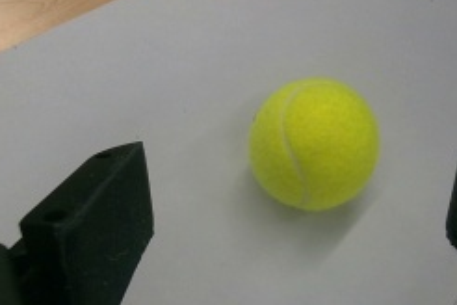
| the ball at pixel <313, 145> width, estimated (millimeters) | 61 |
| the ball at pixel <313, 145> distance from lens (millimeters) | 178 |
